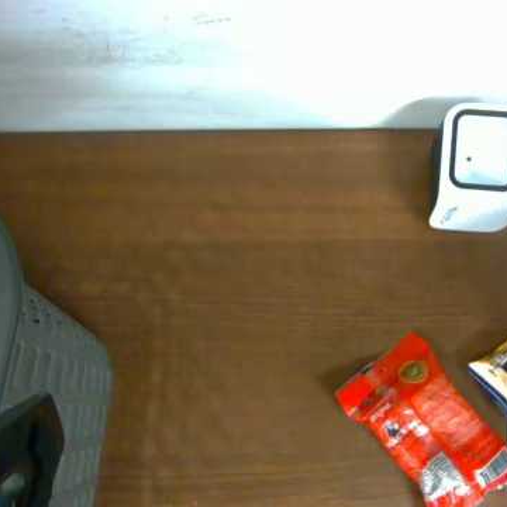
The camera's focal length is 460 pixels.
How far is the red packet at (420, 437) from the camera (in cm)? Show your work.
True span ~ 9.0 cm
Edge pixels: (393, 459), (465, 402)
Span in the image = sqrt((465 - 393)**2 + (459 - 402)**2) = 92 px
Depth = focal length * true span / span in the image = 460 * 9.0 / 92 = 45.0 cm
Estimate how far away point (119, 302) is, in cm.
52.4
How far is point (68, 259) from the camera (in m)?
0.541
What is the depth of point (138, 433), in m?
0.477
